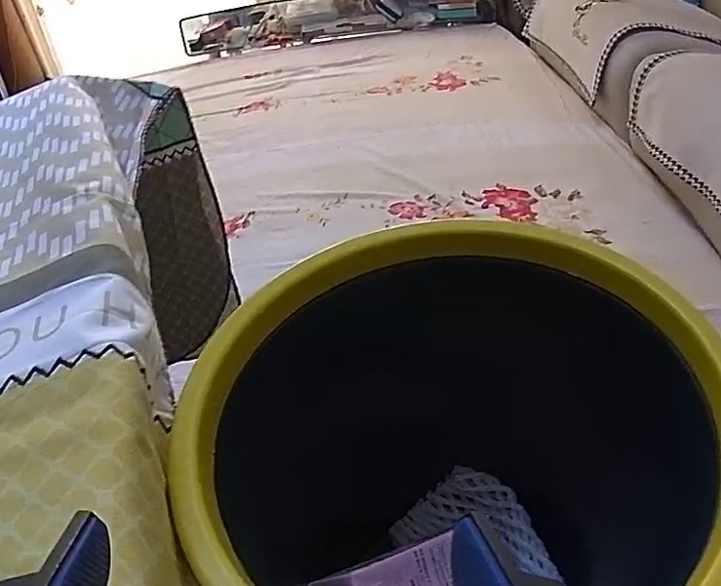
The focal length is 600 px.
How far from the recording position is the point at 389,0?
2.31m

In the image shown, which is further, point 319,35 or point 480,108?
point 319,35

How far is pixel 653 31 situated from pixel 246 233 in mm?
1119

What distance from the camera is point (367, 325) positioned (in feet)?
1.03

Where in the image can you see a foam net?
(480, 505)

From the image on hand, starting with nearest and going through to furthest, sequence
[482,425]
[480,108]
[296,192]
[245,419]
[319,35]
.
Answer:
[245,419] → [482,425] → [296,192] → [480,108] → [319,35]

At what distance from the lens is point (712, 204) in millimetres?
982

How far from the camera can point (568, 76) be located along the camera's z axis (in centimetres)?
166.3

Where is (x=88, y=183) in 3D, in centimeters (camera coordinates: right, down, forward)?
(-14.3, -6.2, 29.6)

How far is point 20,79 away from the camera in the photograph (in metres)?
2.38

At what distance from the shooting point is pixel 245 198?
1.34 m

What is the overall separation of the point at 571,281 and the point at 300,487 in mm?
183

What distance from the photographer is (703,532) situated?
0.19m

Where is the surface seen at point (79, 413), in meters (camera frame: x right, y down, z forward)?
(-0.092, 0.038, 0.179)

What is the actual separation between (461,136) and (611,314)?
127.5 centimetres

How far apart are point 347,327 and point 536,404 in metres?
0.12

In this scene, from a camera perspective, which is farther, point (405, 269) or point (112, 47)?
point (112, 47)

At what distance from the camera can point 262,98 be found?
72.42 inches
